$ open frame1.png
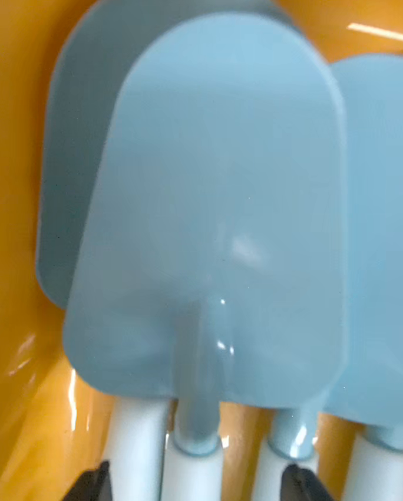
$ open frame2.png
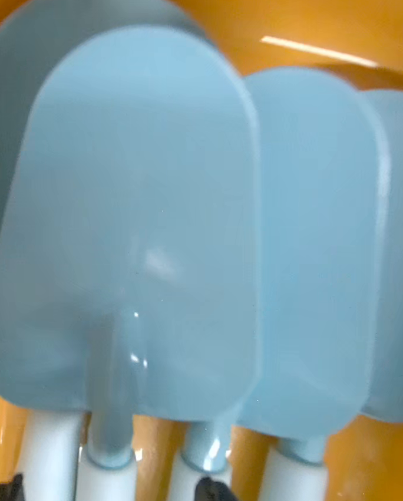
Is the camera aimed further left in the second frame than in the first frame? No
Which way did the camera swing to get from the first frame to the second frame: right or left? Right
